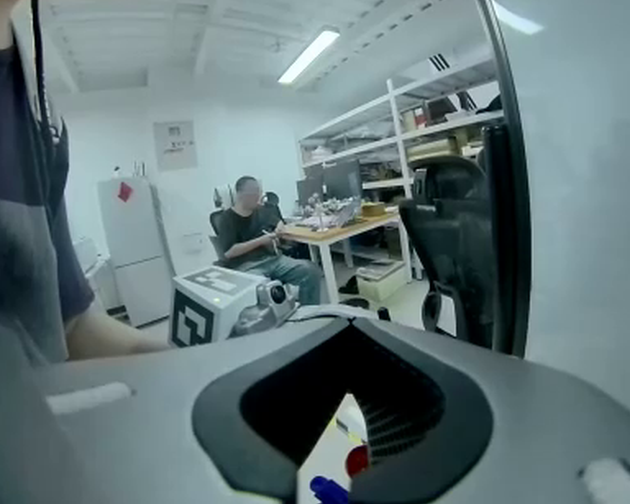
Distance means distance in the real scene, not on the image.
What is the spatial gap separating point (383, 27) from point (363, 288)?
8.955 ft

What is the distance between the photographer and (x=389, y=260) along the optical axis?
7.962 ft

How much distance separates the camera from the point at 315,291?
1.913 metres

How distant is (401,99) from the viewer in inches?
76.66

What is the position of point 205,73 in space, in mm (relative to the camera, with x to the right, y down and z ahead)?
(-1473, -2172, 2552)

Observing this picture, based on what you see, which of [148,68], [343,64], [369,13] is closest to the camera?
[369,13]

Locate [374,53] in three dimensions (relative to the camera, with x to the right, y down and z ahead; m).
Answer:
(0.687, -2.441, 2.385)

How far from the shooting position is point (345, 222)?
1919mm

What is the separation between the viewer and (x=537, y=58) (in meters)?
0.070

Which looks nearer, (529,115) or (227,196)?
(529,115)

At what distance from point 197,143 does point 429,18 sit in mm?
2989

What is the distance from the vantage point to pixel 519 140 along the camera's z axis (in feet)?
0.393

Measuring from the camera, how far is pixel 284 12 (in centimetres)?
171.4

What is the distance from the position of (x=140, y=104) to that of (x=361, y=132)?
3.107 meters

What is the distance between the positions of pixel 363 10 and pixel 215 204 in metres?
2.455

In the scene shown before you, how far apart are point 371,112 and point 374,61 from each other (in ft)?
2.827

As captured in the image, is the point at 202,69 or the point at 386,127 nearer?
the point at 202,69

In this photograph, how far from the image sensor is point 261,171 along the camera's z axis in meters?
3.195

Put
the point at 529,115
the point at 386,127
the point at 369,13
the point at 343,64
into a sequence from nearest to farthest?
1. the point at 529,115
2. the point at 369,13
3. the point at 343,64
4. the point at 386,127

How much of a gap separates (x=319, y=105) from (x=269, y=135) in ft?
3.482

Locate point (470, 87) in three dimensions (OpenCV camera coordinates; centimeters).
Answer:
(143.4, -149.8, 169.9)

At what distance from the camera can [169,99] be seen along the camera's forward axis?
2420 mm

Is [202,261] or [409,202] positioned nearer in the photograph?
[409,202]
